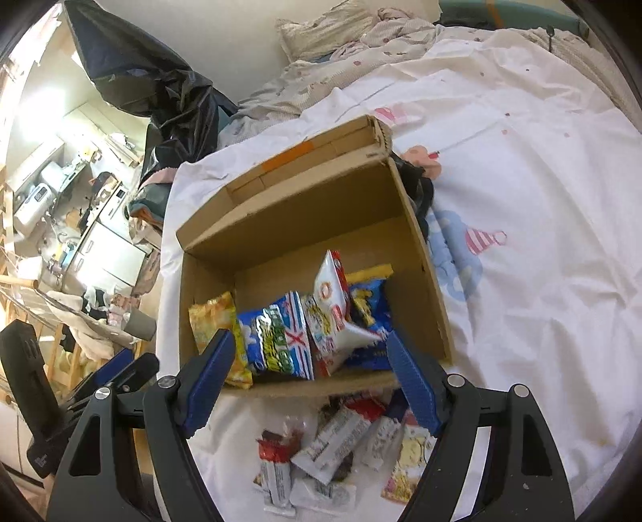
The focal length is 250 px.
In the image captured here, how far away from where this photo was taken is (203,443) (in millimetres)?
284

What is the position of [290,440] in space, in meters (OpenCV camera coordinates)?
(-0.023, 0.195, 0.229)

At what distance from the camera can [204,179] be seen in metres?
0.616

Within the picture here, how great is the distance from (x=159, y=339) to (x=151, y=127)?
812 millimetres

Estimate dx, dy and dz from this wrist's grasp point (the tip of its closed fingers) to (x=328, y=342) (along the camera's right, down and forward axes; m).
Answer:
(0.015, 0.035, 0.097)

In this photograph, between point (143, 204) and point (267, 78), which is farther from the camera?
point (267, 78)

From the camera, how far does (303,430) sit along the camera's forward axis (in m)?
0.236

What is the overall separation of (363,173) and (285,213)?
0.094 m

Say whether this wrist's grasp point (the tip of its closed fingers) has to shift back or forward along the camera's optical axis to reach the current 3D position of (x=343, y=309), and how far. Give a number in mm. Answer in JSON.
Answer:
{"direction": "forward", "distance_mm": 75}

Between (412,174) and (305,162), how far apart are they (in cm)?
18.0

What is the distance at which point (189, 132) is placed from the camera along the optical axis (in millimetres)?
675

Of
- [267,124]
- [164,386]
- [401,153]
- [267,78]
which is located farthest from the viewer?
[267,78]

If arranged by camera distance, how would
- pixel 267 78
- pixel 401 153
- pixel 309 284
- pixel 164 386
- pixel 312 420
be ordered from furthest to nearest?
pixel 267 78
pixel 401 153
pixel 309 284
pixel 312 420
pixel 164 386

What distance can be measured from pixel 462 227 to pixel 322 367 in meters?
0.232

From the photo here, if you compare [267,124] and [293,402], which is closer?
[293,402]

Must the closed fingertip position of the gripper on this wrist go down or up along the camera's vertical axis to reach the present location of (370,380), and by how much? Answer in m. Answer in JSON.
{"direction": "down", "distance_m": 0.052}

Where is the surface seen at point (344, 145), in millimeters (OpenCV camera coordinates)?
(53, -194, 357)

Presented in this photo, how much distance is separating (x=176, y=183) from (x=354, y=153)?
50.5 cm

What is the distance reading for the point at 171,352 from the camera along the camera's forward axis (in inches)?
16.84

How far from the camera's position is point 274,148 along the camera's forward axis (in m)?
0.663

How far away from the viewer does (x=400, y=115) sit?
1.307 ft

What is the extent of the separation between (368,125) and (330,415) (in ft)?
1.299

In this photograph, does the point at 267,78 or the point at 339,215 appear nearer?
the point at 339,215

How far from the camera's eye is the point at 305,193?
9.36 inches

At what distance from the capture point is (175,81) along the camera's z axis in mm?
677

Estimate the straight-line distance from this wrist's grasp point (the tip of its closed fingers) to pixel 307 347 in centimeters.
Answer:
16.2

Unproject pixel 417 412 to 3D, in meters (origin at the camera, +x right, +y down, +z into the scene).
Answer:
(0.038, 0.052, 0.071)
